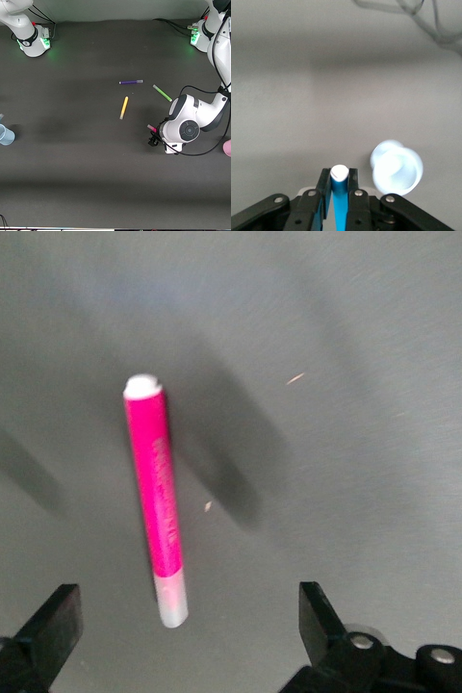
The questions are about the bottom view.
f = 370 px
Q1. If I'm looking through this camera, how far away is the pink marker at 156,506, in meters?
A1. 0.162 m.

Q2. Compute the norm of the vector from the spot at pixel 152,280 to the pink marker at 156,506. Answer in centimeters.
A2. 9.0 cm.

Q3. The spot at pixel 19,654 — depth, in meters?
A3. 0.100 m.

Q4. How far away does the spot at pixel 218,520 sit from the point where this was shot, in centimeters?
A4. 18.0 cm.

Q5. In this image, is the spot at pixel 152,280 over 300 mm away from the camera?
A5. No.

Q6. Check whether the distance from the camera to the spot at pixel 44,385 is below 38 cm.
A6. Yes.

